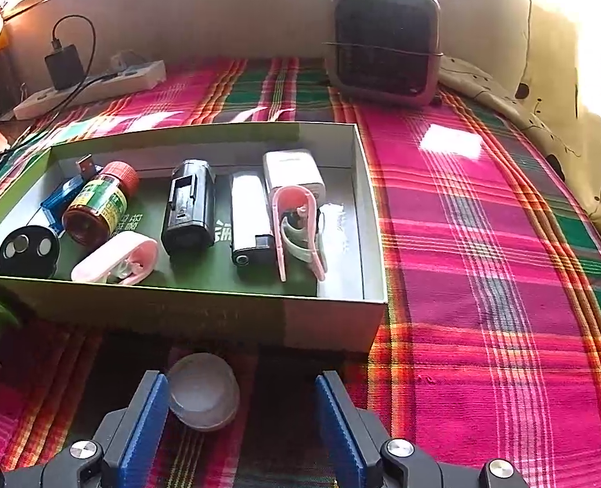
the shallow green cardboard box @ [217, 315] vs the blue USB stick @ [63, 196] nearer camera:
the shallow green cardboard box
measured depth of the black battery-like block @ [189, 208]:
186 mm
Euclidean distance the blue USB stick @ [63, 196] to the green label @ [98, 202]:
48 mm
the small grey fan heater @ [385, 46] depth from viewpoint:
312 mm
